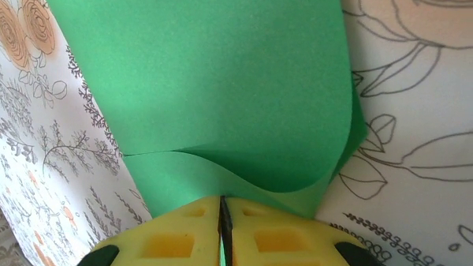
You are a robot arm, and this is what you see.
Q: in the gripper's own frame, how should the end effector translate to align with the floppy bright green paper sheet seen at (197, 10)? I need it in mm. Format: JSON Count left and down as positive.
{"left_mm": 7, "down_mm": -58}
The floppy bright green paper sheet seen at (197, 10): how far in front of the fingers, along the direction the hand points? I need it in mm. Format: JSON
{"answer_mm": 6}
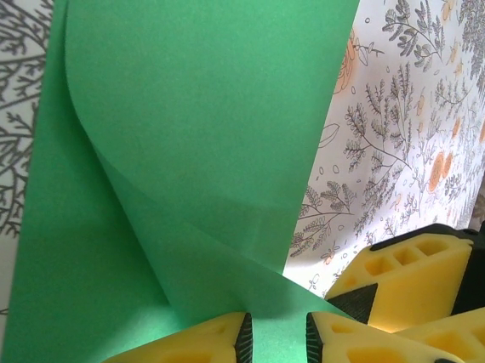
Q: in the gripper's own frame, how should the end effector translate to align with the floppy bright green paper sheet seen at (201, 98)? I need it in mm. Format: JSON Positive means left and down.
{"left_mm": 21, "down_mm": -59}
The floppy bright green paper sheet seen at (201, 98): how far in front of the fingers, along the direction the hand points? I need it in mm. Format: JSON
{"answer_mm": 23}
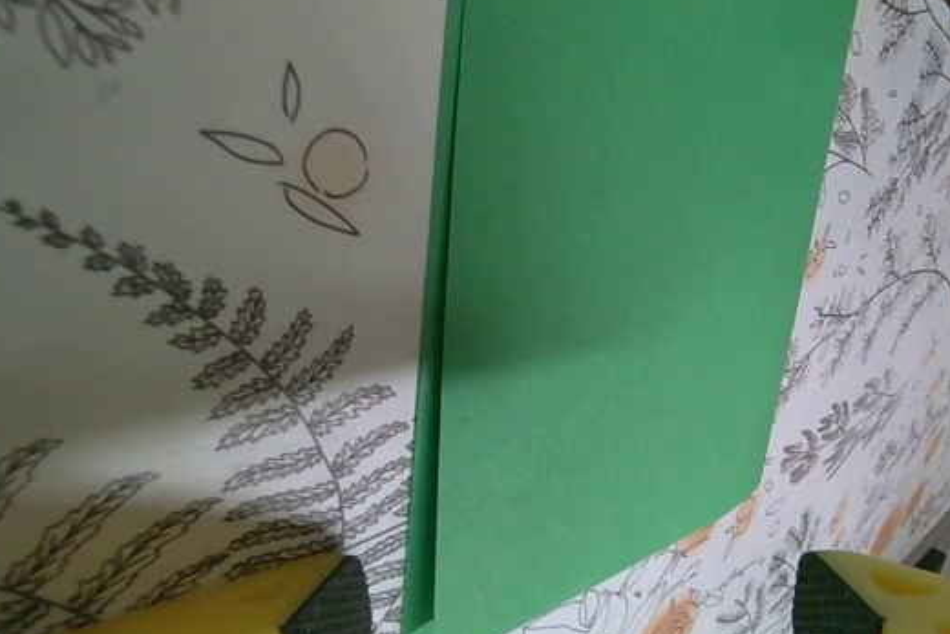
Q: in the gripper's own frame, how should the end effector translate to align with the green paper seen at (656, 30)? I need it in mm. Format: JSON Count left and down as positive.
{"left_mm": -11, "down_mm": -65}
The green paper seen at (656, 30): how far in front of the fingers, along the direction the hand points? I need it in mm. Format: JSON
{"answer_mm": 41}
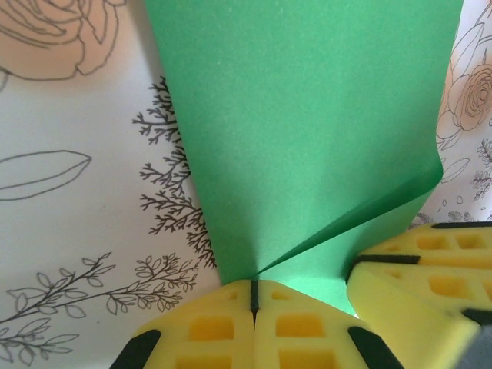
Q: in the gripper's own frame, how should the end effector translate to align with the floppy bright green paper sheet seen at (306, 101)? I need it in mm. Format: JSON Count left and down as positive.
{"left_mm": -13, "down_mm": -57}
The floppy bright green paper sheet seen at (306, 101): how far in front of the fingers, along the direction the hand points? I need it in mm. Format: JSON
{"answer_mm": 12}
